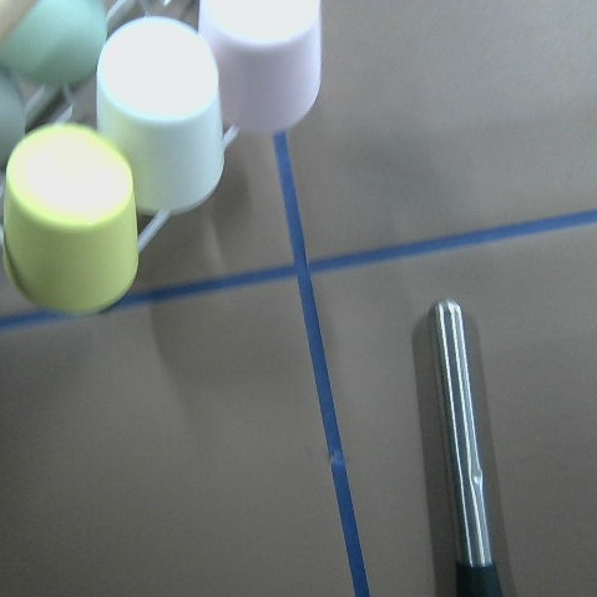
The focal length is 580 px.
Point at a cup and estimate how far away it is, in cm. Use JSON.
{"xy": [71, 254], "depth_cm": 27.9}
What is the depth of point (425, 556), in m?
0.396
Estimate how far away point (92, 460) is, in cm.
40.5
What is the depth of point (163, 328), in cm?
41.5
